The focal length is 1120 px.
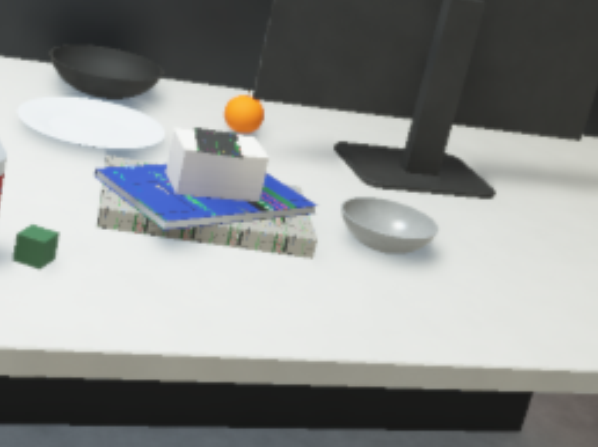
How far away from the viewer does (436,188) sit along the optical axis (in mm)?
1620

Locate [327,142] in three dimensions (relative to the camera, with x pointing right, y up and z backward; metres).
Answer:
(0.046, 0.127, -1.744)

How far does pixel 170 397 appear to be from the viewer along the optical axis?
2.13m

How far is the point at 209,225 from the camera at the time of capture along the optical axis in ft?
4.21

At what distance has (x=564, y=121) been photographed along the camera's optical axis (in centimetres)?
173.1

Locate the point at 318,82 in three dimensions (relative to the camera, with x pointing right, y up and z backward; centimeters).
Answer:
(2.8, 20.1, -158.3)

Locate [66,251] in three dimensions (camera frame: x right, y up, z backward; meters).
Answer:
(-0.242, -0.028, -1.197)

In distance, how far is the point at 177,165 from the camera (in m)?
1.32

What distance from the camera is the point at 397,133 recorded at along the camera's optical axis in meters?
1.88

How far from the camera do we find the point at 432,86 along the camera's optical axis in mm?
1608

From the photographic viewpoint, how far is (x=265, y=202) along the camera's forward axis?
1.35 m

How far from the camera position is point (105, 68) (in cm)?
178.8
